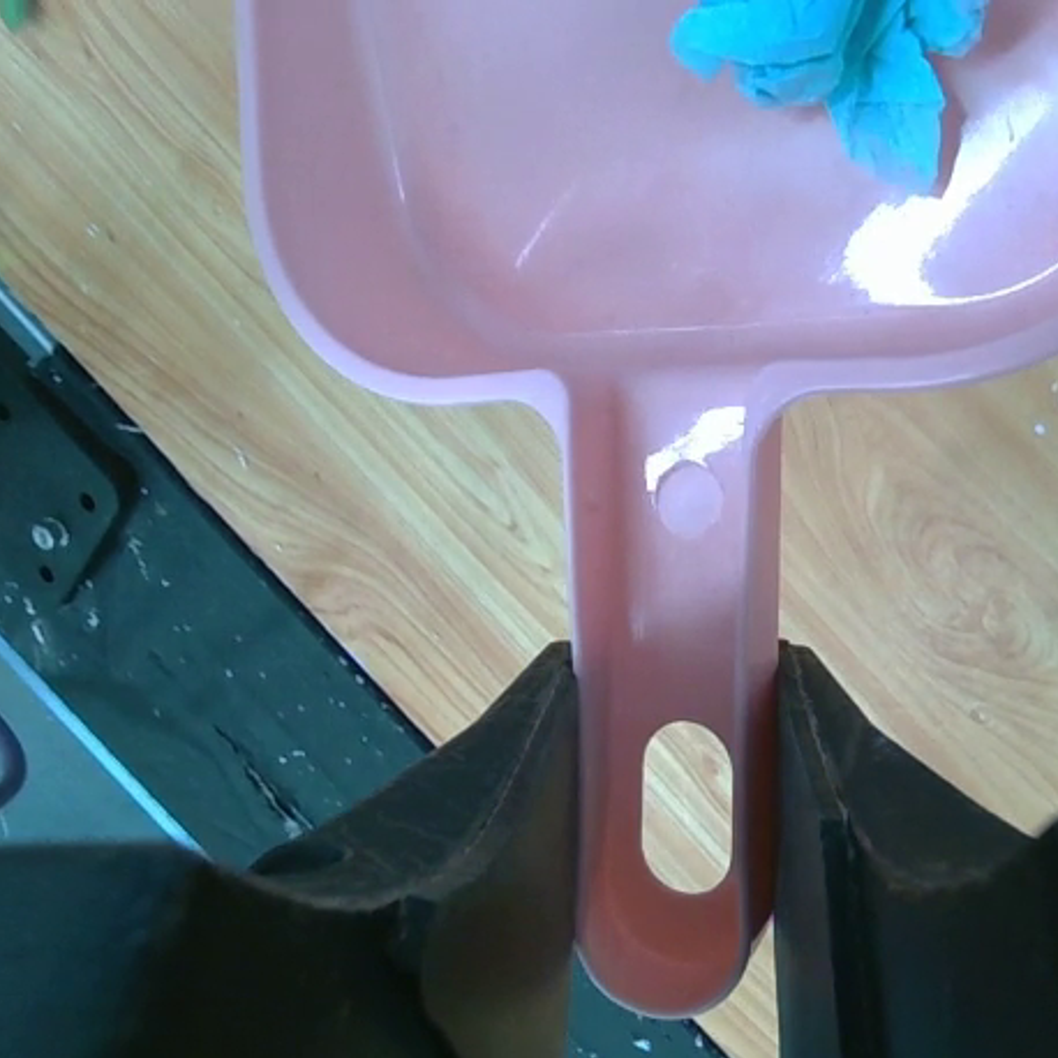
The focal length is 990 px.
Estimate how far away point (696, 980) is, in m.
0.126
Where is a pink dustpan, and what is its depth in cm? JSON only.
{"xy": [592, 243], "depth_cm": 14.5}
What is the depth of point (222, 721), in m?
0.343
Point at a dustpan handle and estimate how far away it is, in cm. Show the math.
Pixel: (666, 449)
Edges: (667, 380), (690, 1012)
Apparent size = √((690 - 667)² + (1012 - 380)²) = 632 px
Real size ≈ 7.9 cm
Distance = focal length · real size / apparent size = 990 · 7.9 / 632 = 12.4 cm
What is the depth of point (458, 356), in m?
0.140
